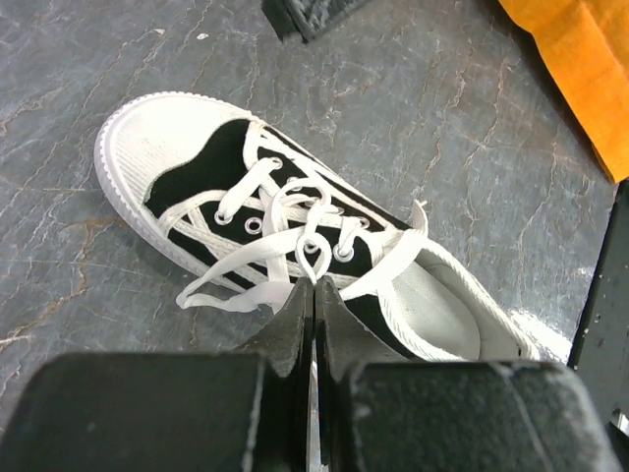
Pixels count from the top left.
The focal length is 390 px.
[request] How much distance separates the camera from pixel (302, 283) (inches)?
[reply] Approx. 5.5 inches.
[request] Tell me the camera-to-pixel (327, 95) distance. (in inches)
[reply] Approx. 11.1 inches.
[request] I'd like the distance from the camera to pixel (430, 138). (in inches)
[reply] Approx. 11.9 inches.
